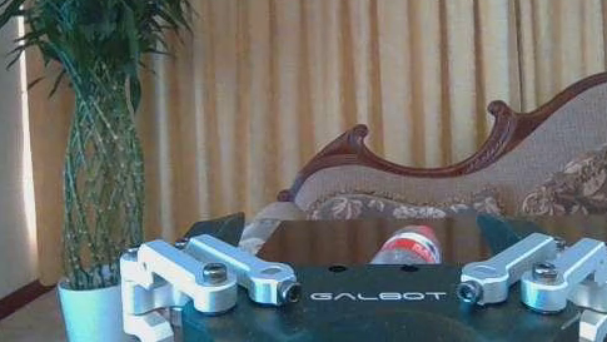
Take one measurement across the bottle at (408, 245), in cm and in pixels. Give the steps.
True span ~ 5.9 cm
Edge pixels: (383, 245), (439, 245)
Span in pixels = 439 - 383 = 56 px
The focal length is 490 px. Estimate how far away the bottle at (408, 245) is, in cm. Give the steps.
Depth = focal length * true span / span in pixels = 490 * 5.9 / 56 = 51.6 cm
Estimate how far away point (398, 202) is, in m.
1.78
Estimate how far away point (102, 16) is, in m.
1.83
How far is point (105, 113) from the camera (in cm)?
193.2
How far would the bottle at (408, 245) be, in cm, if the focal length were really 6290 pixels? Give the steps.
Depth = focal length * true span / span in pixels = 6290 * 5.9 / 56 = 662.7 cm
